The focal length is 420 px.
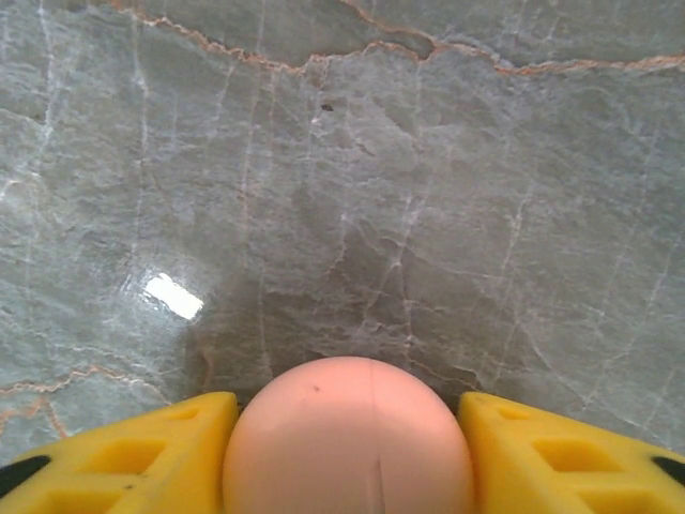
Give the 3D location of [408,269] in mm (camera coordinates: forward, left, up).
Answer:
(89, -13, -3)

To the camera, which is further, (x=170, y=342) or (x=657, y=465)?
(x=170, y=342)

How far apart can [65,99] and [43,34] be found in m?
0.013

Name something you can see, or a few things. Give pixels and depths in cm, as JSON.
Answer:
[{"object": "grey tabletop", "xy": [428, 161], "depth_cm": 8.6}, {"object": "pink charging case", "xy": [348, 455], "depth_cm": 7.2}]

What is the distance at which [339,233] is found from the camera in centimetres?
8.9

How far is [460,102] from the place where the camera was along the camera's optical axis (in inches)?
3.34

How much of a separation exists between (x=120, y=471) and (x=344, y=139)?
7.4 centimetres

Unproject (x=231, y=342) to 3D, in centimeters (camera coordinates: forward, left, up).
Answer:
(9.2, 2.5, -2.0)

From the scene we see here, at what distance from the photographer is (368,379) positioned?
78 mm

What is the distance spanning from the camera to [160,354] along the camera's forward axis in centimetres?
9.3

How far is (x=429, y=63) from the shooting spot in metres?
0.084

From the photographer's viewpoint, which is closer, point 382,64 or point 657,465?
point 657,465

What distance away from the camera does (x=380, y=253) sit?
0.089 m

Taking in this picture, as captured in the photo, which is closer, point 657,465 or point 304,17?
point 657,465

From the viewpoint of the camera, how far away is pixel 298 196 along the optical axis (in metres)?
0.088

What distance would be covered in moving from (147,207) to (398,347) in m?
0.062

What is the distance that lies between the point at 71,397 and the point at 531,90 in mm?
120

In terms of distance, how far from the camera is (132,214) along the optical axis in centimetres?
8.9
